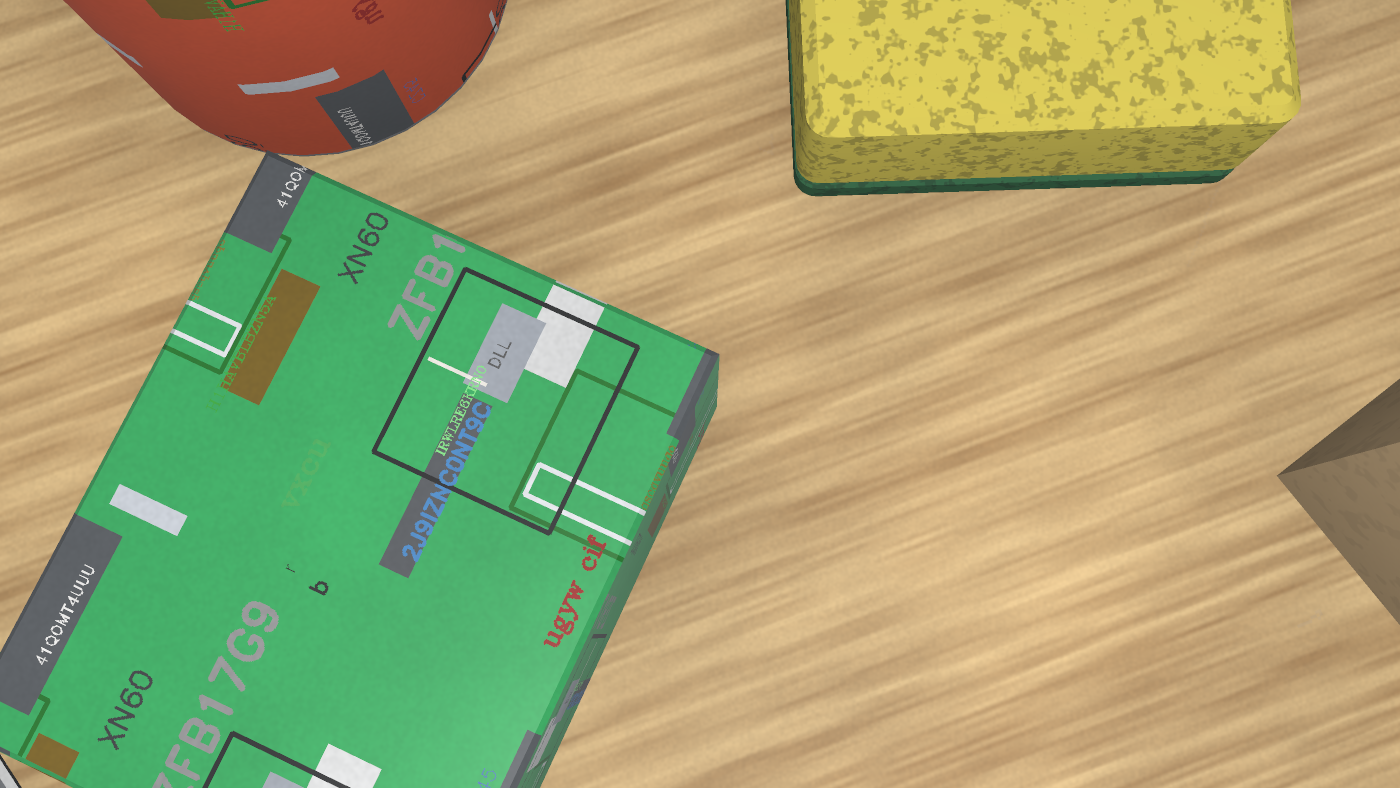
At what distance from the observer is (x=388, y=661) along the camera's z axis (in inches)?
6.99

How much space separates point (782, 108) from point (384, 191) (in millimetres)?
67

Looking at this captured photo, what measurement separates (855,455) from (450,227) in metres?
0.076

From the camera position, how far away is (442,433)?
0.182m

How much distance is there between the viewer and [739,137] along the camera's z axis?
23.7 centimetres

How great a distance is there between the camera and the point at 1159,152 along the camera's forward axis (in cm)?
21.8

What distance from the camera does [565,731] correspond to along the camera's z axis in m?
0.218

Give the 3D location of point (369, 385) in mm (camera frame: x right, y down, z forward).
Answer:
(-42, -1, 183)

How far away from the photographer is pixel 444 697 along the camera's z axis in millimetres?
177

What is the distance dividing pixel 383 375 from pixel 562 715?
53mm

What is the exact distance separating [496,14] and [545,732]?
117 millimetres

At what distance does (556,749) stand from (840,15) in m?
0.117

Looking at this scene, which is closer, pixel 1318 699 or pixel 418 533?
pixel 418 533

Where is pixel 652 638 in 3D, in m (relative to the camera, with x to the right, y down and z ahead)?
(-0.007, 0.038, 0.223)

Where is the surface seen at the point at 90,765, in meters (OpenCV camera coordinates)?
(-0.075, 0.046, 0.175)

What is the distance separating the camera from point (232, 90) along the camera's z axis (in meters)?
0.204

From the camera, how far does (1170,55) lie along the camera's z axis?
0.206 meters

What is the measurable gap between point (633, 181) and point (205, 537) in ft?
0.303

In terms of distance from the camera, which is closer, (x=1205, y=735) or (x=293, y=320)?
(x=293, y=320)

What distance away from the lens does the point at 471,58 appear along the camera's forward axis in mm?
230
